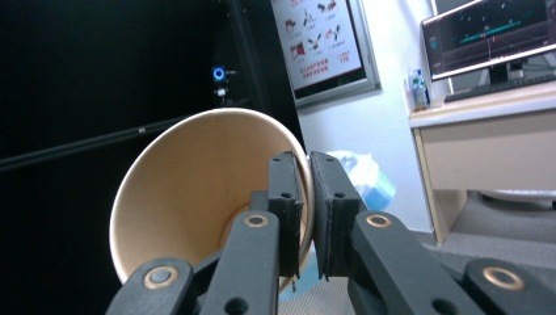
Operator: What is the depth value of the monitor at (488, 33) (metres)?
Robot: About 1.449 m from the camera.
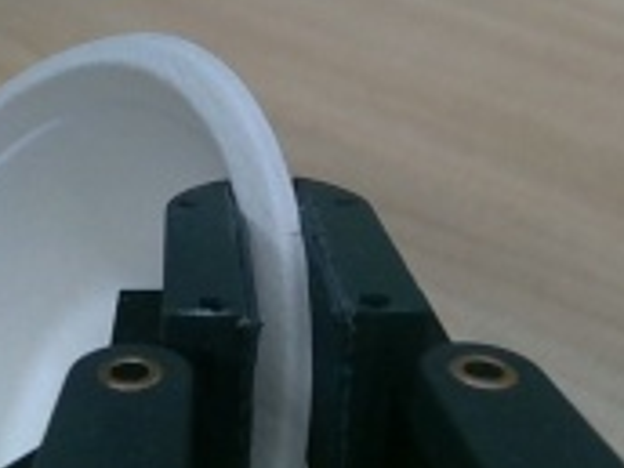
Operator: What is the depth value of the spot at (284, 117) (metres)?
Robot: About 0.236 m from the camera.
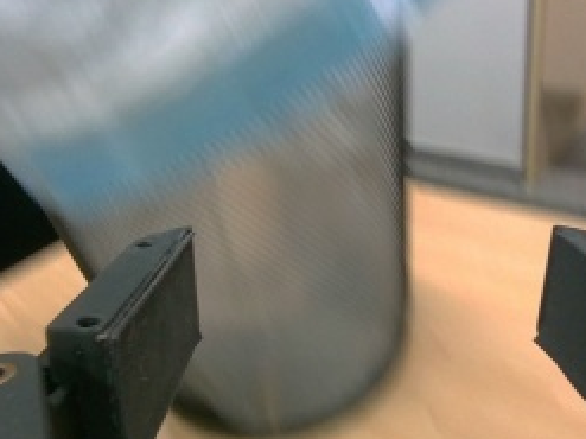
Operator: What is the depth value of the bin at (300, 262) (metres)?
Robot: About 0.249 m from the camera.
